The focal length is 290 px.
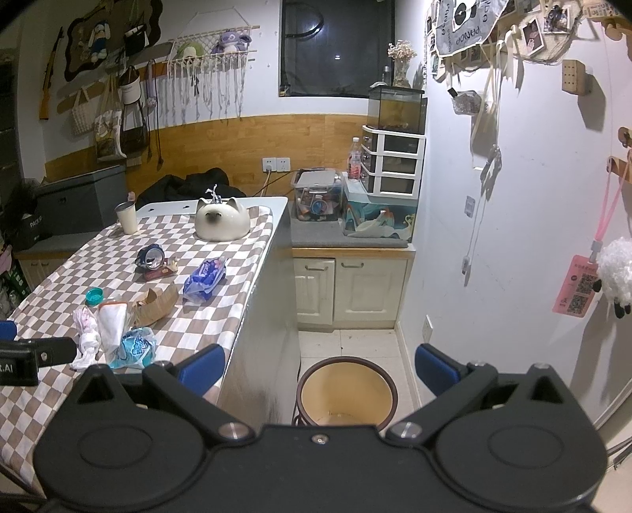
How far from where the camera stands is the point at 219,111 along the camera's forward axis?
4.970 feet

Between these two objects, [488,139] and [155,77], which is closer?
[488,139]

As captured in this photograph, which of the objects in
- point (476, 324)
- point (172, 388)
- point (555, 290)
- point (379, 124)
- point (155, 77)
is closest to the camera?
point (172, 388)

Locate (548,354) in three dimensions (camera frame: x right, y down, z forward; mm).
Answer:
(423, 151, 418)

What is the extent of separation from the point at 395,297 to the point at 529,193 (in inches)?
40.83

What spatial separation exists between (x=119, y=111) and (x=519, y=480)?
2228 millimetres

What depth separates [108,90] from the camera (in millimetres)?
1311

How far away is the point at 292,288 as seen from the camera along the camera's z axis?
121.5 cm

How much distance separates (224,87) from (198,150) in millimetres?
433

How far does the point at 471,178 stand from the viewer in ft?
2.44

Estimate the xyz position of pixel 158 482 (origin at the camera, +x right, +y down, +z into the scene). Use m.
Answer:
(-0.029, 0.036, 0.035)

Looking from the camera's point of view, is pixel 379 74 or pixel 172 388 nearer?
pixel 172 388

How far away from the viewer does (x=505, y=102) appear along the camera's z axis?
0.51 meters

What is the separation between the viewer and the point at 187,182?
151.0cm

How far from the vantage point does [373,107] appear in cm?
118.2

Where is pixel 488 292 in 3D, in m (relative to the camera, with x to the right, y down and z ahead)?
(0.427, 0.048, 0.672)

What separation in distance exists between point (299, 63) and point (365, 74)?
0.41 m

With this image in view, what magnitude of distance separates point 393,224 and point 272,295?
73.7 cm

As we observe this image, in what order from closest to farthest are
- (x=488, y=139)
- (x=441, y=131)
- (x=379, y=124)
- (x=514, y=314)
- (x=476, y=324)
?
(x=514, y=314) < (x=488, y=139) < (x=476, y=324) < (x=441, y=131) < (x=379, y=124)

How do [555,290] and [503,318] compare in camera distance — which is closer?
[555,290]

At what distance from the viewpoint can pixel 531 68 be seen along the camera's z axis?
382 mm

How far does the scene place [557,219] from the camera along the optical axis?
1.331ft

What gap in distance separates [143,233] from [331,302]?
946 millimetres
